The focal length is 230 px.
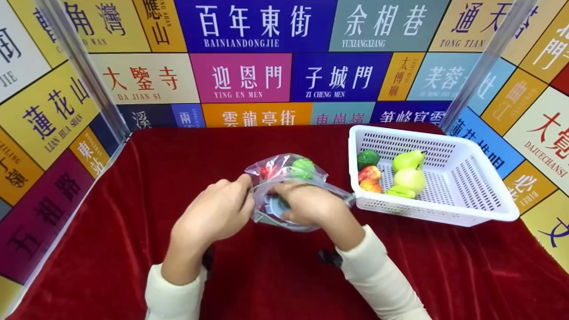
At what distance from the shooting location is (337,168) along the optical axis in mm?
694

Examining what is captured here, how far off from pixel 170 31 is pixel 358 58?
54.3 cm

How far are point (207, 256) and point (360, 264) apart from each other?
0.248 m

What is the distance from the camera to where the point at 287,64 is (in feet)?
2.337

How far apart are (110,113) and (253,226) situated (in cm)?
61.2

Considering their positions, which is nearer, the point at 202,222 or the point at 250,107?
the point at 202,222

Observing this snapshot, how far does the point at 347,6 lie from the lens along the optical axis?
0.605m

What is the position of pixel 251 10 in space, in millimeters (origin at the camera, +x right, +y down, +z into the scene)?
(-71, -393, 601)

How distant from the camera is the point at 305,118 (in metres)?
0.847

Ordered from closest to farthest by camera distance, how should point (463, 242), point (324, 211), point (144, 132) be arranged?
point (324, 211), point (463, 242), point (144, 132)

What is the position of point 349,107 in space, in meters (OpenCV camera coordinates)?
(0.252, -0.200, 0.834)

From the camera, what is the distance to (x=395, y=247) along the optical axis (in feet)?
1.738

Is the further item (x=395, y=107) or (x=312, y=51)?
(x=395, y=107)

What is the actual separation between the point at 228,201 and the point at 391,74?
0.696 metres

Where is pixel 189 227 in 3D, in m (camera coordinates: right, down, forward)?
(-0.112, 0.080, 0.295)

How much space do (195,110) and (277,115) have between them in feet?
0.931

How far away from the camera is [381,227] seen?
567 millimetres

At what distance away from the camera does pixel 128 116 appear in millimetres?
802

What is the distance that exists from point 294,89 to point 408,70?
366 mm

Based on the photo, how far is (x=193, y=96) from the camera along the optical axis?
0.773 meters

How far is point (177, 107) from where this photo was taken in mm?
796

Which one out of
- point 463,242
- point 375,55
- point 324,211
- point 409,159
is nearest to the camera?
point 324,211

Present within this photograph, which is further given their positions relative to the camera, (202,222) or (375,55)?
(375,55)
